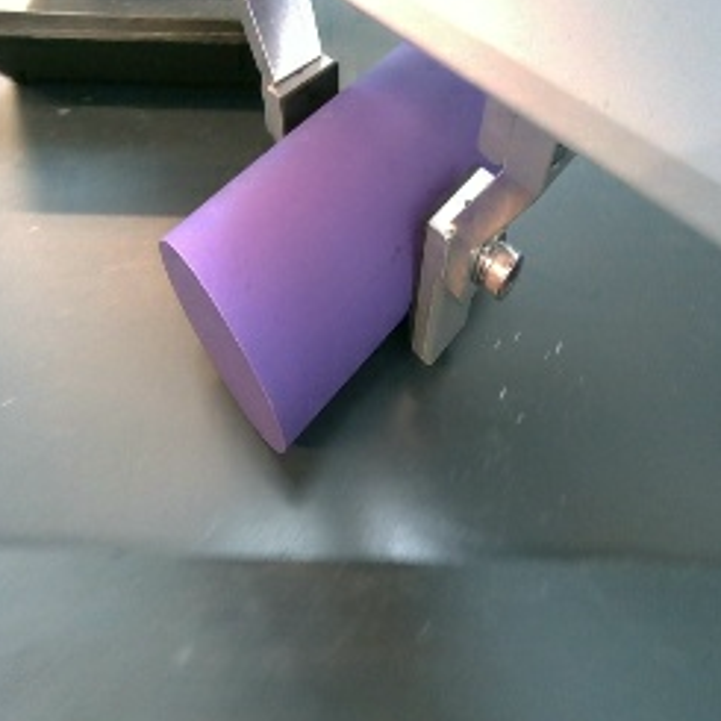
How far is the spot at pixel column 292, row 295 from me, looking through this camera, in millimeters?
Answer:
approx. 109 millimeters
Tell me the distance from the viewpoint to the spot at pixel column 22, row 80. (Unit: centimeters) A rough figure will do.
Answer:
approx. 18 centimeters
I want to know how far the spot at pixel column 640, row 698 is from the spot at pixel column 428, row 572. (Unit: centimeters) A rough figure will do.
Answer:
approx. 4 centimeters
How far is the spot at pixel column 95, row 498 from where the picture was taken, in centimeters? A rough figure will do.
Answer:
approx. 13 centimeters
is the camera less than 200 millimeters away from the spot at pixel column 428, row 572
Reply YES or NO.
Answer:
YES
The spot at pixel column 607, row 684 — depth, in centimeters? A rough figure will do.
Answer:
approx. 9 centimeters
